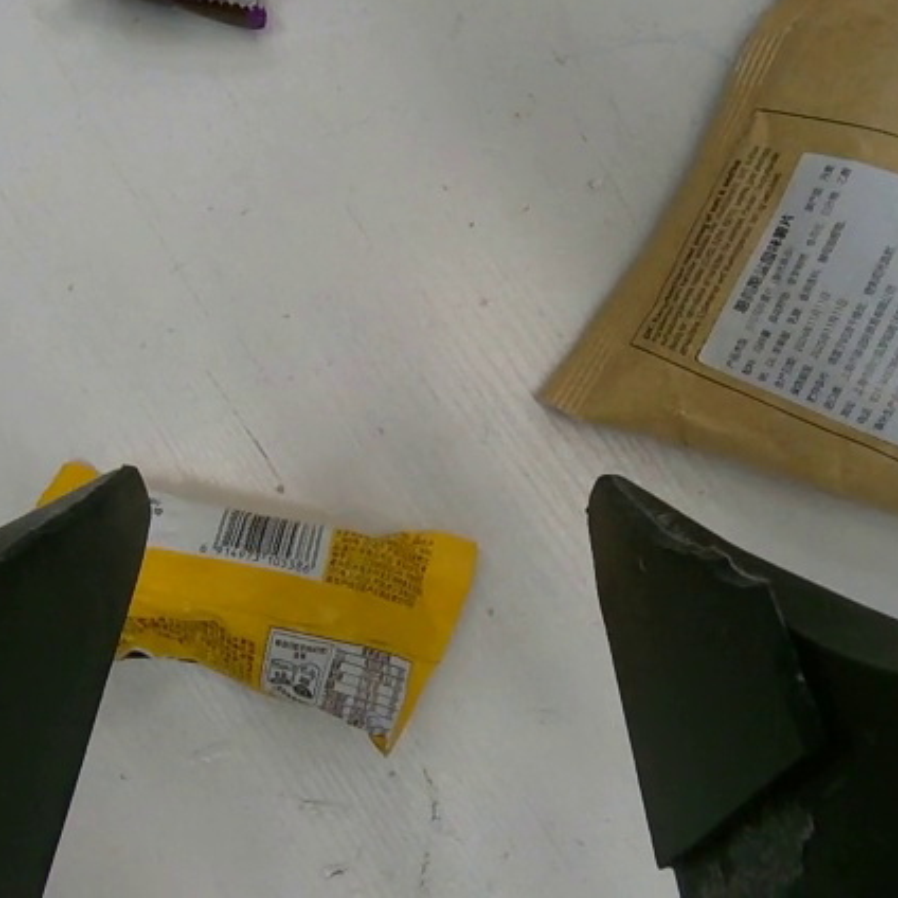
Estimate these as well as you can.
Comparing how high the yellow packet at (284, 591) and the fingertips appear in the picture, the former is lower.
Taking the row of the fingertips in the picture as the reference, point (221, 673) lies below it.
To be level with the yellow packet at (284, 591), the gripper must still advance 0.7 in.
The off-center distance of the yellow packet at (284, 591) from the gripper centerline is 1.0 in to the left.
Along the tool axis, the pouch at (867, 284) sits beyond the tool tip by 2.7 in.
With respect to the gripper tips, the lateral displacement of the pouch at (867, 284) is 4.7 in to the right.
